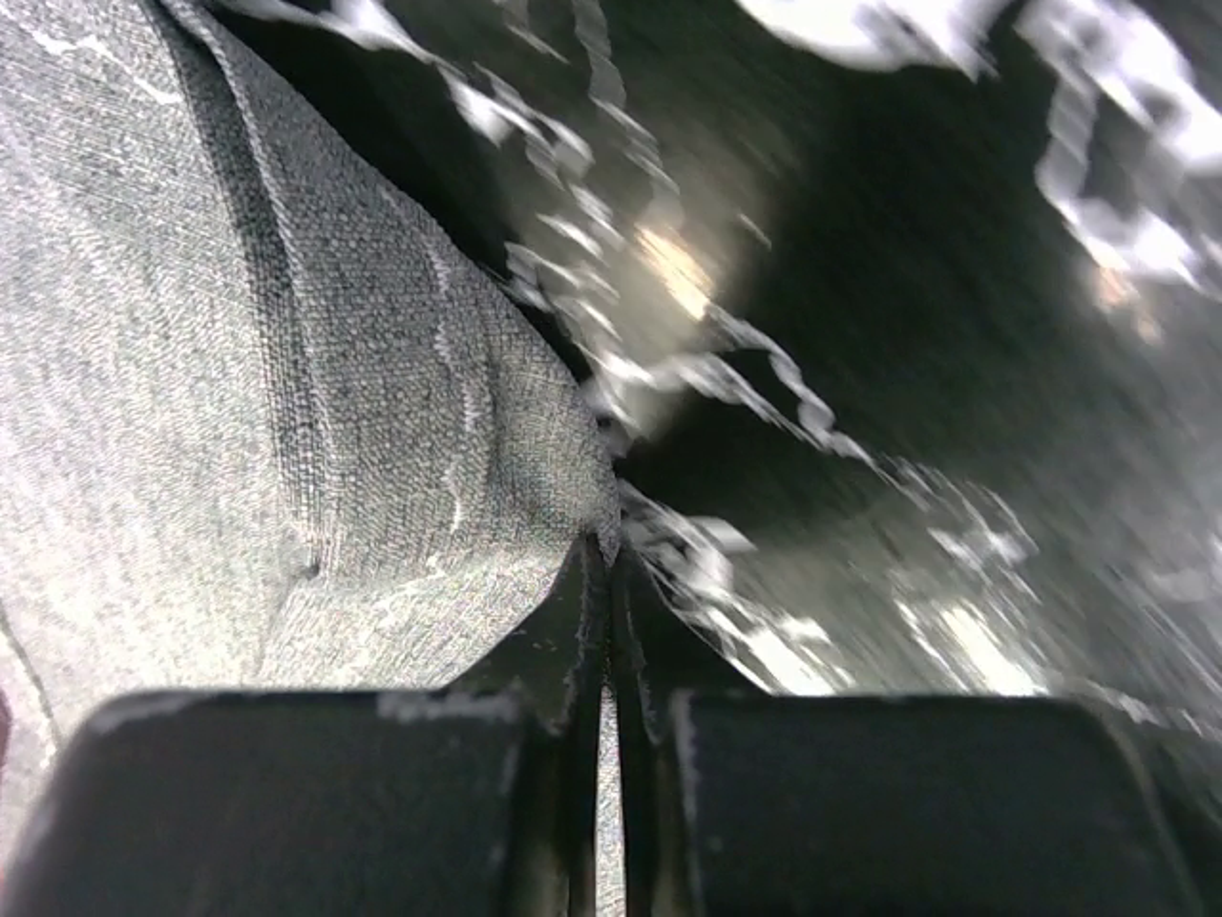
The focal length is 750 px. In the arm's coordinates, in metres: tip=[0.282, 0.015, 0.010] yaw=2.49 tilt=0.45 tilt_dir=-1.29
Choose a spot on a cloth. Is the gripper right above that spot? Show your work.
Cloth: pixel (302, 463)
Where the gripper would land: (612, 558)
Gap right in the picture ≈ -0.047 m
Gap up in the picture ≈ 0.028 m
Picture right, in the arm's axes = (cos(yaw), sin(yaw)) = (cos(2.49), sin(2.49)) = (-0.795, 0.606)
Picture up, in the arm's axes = (-sin(yaw), cos(yaw)) = (-0.606, -0.795)
Move = gap right * picture right + gap up * picture up = -0.047 * (-0.795, 0.606) + 0.028 * (-0.606, -0.795) = (0.020, -0.051) m
New position = tip + move = (0.282, 0.015) + (0.020, -0.051) = (0.302, -0.036) m
Length of the move = sqrt(0.020^2 + (-0.051)^2) = 0.055 m
Lined up (within 0.02 m)? 0.055 >= 0.02, so no
